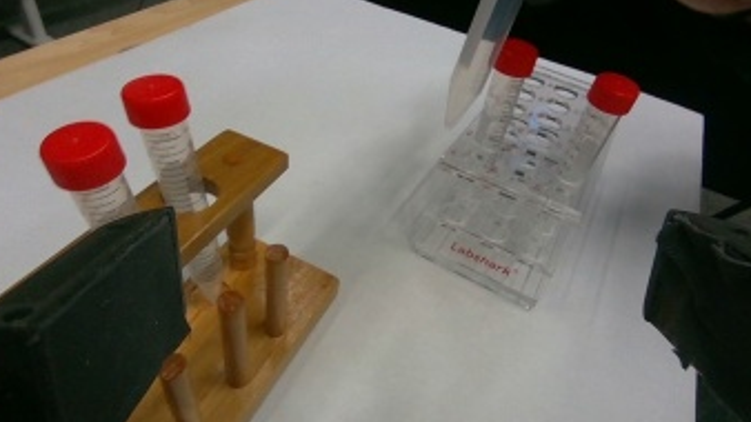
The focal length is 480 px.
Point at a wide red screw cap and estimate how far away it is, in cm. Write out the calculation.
Location: (616, 92)
Endpoints: (593, 83), (634, 104)
Apparent size = √((634 − 593)² + (104 − 83)²) = 46 px
Real size ≈ 2.1 cm
Distance = focal length × real size ÷ apparent size = 480 × 2.1 ÷ 46 = 21.9 cm
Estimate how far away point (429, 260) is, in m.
0.300
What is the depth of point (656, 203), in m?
0.370
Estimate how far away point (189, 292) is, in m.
0.243
